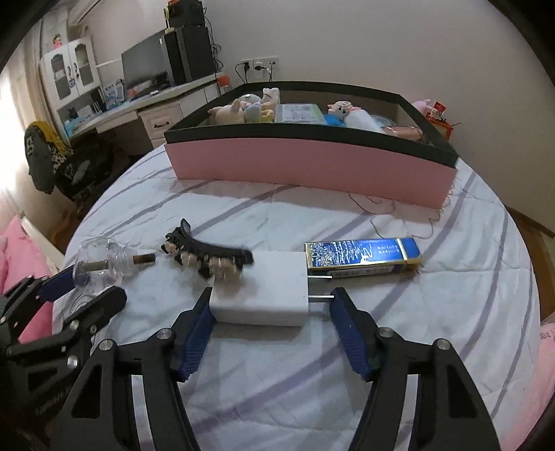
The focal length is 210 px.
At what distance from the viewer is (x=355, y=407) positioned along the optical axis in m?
0.07

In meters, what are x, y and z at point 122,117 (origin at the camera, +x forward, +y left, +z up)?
(0.895, 0.899, 0.724)

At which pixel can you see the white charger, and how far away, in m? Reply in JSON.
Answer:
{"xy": [262, 288], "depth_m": 0.105}

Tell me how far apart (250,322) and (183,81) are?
1.30 meters

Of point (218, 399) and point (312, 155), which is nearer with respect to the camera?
point (218, 399)

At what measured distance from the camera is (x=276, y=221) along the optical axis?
15.9 cm

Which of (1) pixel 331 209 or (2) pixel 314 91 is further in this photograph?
(2) pixel 314 91

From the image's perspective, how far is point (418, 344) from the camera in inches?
2.51

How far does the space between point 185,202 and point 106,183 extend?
2.02 metres

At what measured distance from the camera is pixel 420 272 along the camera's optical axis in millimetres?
118

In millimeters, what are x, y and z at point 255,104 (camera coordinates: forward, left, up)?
(236, 22, 170)

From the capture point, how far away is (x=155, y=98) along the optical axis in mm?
794

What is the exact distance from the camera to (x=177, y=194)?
0.20 meters

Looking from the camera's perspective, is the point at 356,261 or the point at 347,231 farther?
the point at 347,231

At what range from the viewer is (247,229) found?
15.7 cm

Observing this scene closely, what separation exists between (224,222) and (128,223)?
0.10 meters

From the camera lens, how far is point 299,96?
30.8cm

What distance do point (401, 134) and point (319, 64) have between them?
119.4 cm
